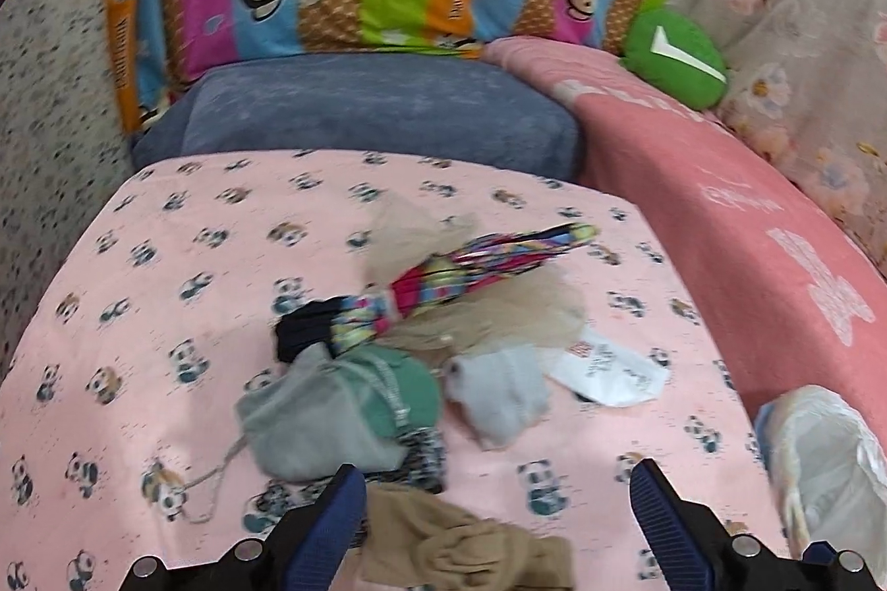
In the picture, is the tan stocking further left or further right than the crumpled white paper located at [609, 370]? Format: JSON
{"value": "left"}
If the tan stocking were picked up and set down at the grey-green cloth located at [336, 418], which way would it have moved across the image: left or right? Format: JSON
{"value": "left"}
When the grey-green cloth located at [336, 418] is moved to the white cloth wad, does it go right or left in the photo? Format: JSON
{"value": "right"}
